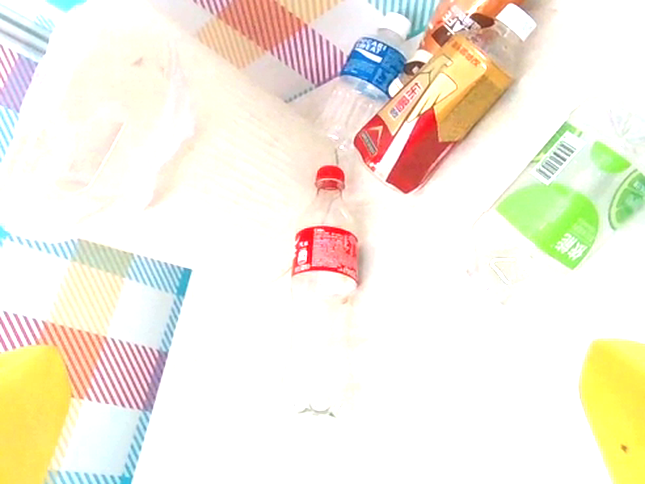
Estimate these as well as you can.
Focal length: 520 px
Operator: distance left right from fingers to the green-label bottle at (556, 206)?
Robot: The side offset from the fingertips to the green-label bottle at (556, 206) works out to 14.4 cm to the right.
